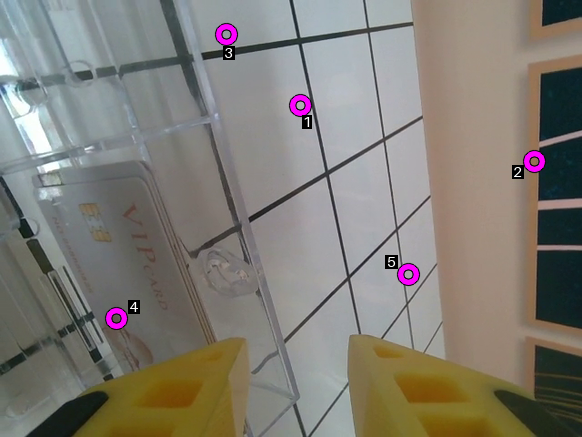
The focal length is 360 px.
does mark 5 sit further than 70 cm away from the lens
no
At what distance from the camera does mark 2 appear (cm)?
39.1
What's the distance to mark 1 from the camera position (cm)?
26.0
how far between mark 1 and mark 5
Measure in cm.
25.6
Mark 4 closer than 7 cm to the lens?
no
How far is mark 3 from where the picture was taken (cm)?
20.8
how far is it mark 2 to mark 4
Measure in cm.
43.8
